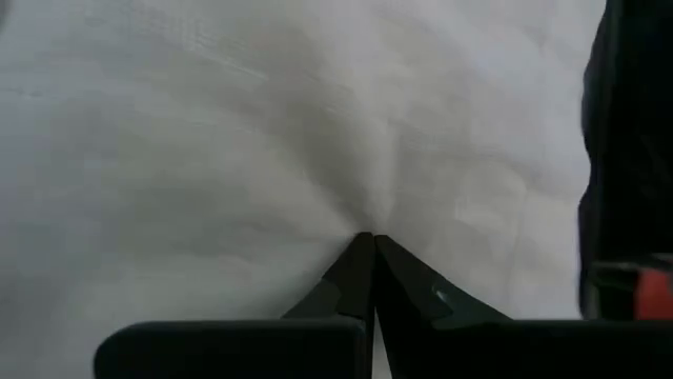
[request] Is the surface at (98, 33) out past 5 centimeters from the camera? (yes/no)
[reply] Yes.
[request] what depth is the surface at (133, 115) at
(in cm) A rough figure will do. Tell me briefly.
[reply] I'd estimate 8 centimeters.
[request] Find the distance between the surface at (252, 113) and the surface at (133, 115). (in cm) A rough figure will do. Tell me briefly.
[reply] They're about 3 centimeters apart.
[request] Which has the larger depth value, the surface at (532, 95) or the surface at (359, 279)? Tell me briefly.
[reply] The surface at (532, 95), by depth.
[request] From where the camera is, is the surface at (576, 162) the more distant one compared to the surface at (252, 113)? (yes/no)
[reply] Yes.
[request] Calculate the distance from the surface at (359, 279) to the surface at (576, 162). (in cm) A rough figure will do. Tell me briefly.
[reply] Around 12 centimeters.
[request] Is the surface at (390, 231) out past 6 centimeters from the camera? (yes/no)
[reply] Yes.
